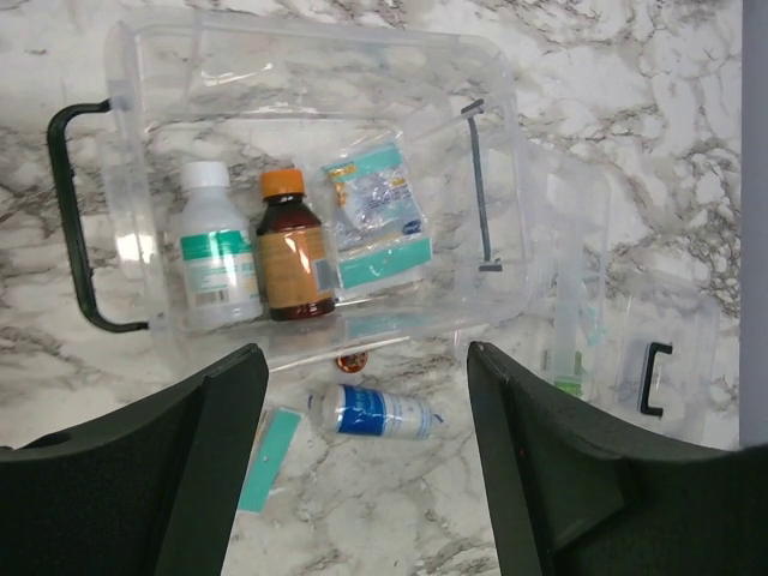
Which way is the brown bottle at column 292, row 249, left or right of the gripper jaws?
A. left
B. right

A

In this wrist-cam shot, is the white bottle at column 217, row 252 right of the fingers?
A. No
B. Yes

A

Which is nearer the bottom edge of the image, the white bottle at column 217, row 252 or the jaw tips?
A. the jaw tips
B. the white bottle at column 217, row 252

A

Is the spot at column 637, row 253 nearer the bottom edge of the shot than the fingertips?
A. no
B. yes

A

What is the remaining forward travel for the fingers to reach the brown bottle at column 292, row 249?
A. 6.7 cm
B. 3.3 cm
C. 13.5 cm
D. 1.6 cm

C

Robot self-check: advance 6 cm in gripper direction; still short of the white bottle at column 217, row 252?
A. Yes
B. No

A

